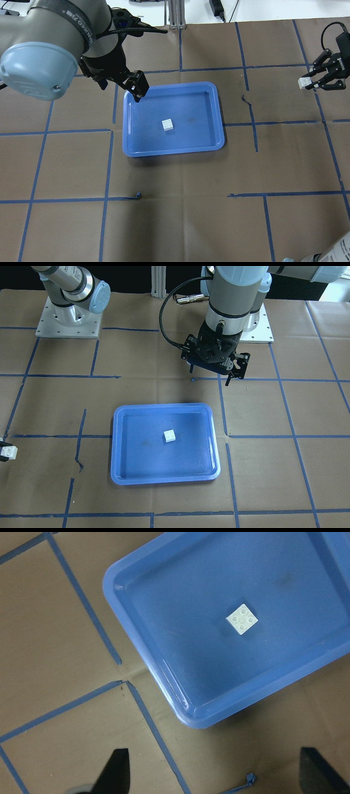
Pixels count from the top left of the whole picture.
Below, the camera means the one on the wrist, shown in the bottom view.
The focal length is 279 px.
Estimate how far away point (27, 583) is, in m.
0.414
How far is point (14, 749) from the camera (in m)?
0.446
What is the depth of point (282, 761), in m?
0.443
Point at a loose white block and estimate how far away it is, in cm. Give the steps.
Pixel: (241, 619)
Edge pixels: (233, 627), (251, 612)
Apparent span = sqrt((251 - 233)**2 + (627 - 612)**2) = 23 px
True span ~ 3.2 cm
Distance = focal length * true span / apparent span = 279 * 3.2 / 23 = 38.8 cm
